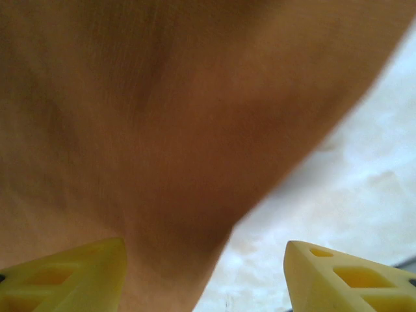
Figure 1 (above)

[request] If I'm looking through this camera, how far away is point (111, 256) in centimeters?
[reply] around 8.1 cm
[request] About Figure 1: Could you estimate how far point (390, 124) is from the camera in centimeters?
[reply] around 8.6 cm
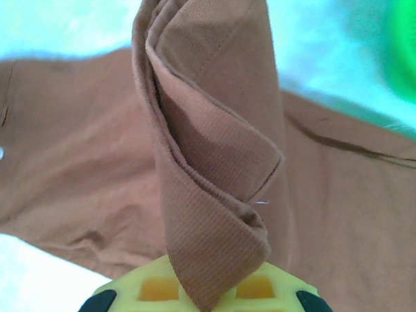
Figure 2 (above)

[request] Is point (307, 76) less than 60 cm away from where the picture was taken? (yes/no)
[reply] yes
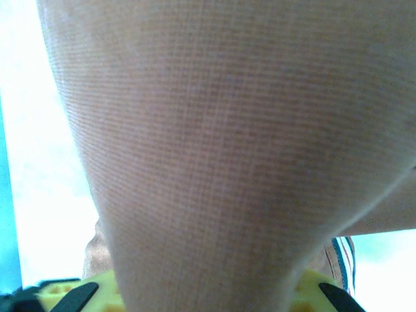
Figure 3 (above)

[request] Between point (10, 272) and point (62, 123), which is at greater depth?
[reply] point (10, 272)
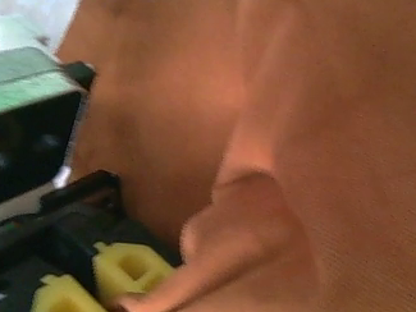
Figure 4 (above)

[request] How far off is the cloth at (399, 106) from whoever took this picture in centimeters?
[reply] around 9.5 cm
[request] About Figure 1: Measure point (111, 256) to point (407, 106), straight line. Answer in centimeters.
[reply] around 10.7 cm
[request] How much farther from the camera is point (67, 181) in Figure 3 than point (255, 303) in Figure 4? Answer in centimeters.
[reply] 33.2 cm
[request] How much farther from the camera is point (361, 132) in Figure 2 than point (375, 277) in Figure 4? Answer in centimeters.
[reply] 19.5 cm
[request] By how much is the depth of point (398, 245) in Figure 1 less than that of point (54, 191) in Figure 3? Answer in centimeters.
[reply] 34.2 cm
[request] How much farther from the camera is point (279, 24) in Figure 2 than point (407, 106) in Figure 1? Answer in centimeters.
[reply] 23.5 cm
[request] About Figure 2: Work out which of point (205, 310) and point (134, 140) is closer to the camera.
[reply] point (205, 310)
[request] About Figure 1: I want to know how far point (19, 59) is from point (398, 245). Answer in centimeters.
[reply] around 17.0 cm
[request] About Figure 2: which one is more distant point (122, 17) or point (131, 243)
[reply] point (122, 17)
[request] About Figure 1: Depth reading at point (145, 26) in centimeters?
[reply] around 6.5 cm
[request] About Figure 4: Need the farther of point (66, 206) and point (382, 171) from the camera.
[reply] point (66, 206)
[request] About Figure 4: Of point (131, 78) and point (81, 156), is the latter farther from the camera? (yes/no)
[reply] yes
